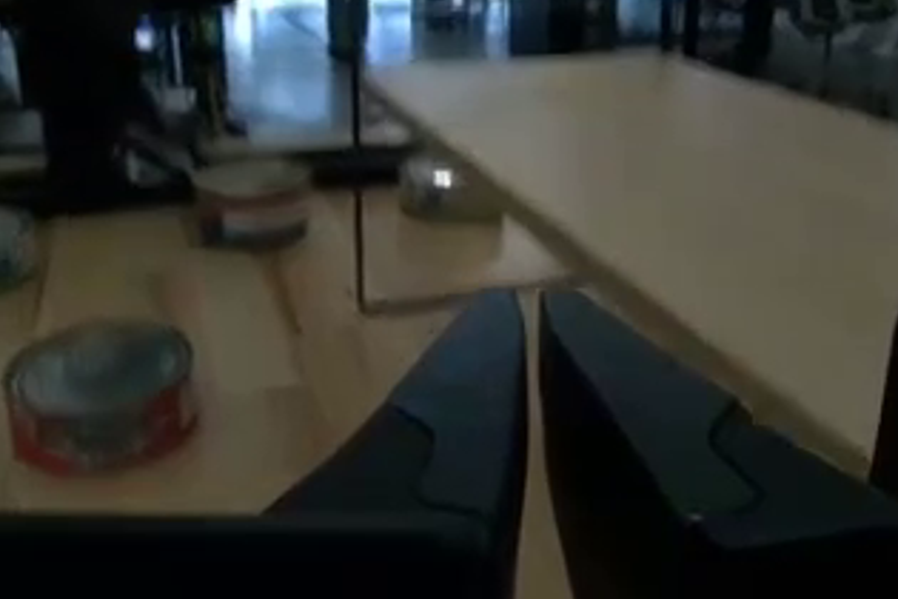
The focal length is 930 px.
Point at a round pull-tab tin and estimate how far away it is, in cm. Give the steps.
Location: (95, 380)
Endpoints: (7, 404), (191, 389)
Size in the image = √((191 − 7)² + (404 − 389)²) = 185 px
Physical size ≈ 7.8 cm
Distance from the camera = focal length × physical size ÷ size in the image = 930 × 7.8 ÷ 185 = 39.2 cm
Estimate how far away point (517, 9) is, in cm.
450.4
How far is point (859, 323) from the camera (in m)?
0.225
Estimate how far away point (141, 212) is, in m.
0.723
